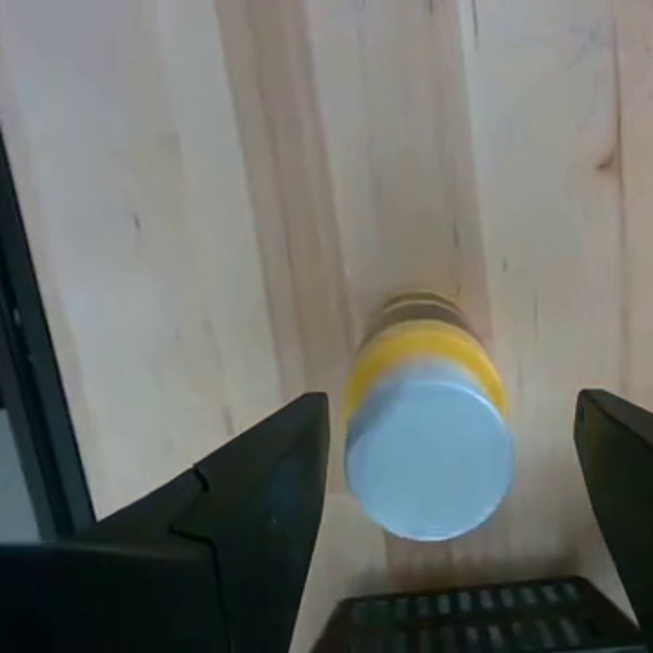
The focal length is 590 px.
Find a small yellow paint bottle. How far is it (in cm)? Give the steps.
Location: (428, 427)
Endpoints: (344, 422), (506, 412)
Apparent size = sqrt((506 - 344)**2 + (422 - 412)**2) = 162 px
Real size ~ 2.7 cm
Depth = focal length * real size / apparent size = 590 * 2.7 / 162 = 9.8 cm
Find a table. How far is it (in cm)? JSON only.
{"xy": [287, 216], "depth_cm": 18.4}
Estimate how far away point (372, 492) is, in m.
0.094
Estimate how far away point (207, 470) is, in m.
0.074
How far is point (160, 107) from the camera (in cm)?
17.8
